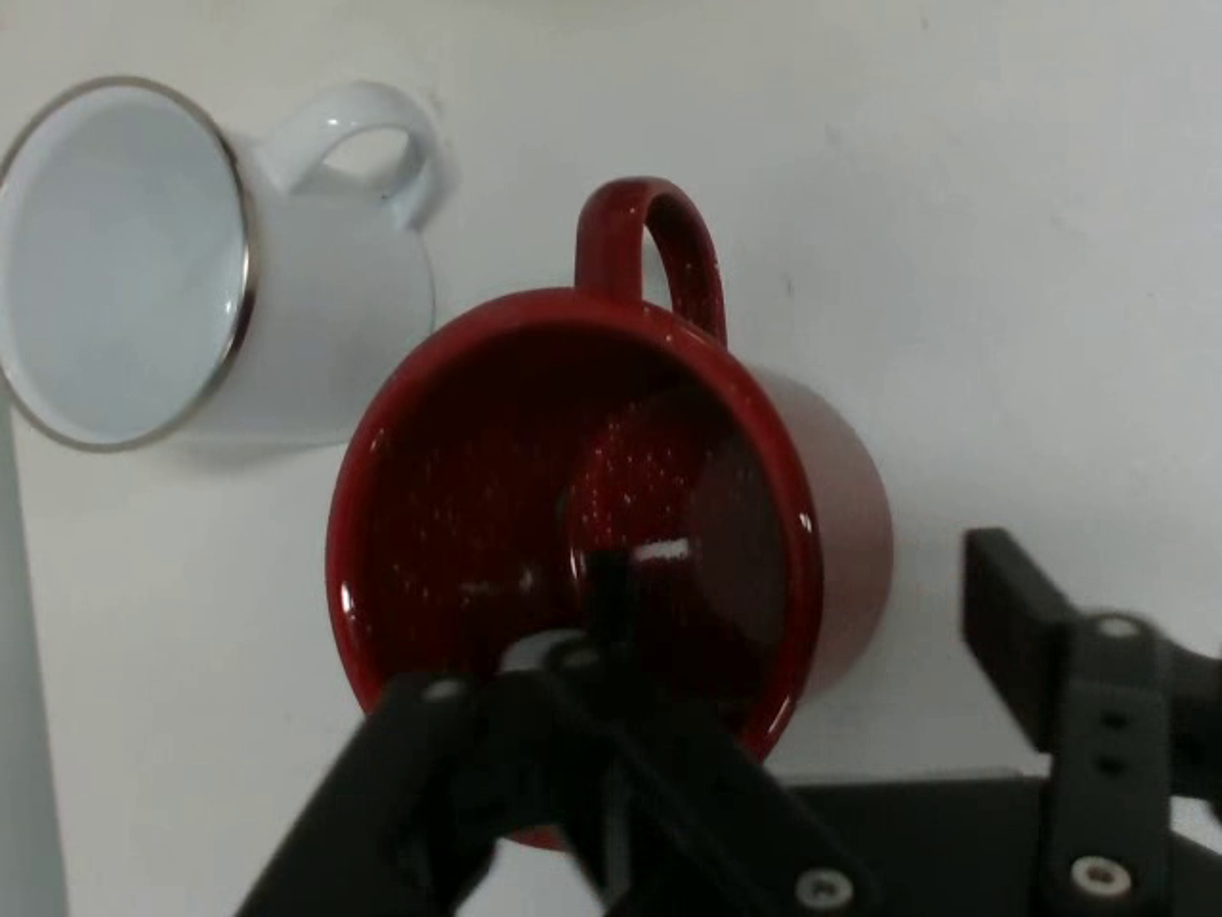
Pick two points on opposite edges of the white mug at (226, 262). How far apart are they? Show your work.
True size: about 7.2 cm
Opposite edges: (226, 132), (226, 438)
Size in the image = 438 - 132 = 306 px
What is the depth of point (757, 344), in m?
0.30
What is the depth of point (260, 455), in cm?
36.7
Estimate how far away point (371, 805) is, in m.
0.12
